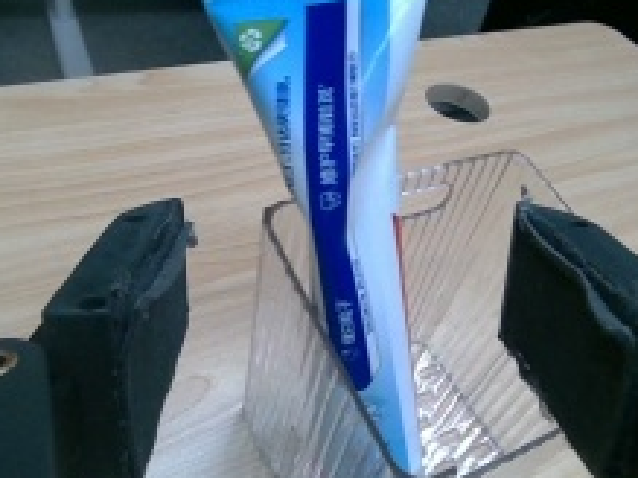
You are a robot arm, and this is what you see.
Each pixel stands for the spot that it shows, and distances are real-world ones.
The distance from pixel (581, 310) to pixel (295, 74) is 96 millimeters.
Pixel (295, 74) is at a depth of 153 millimeters.
The distance from the camera to pixel (391, 362) is 188 millimeters.
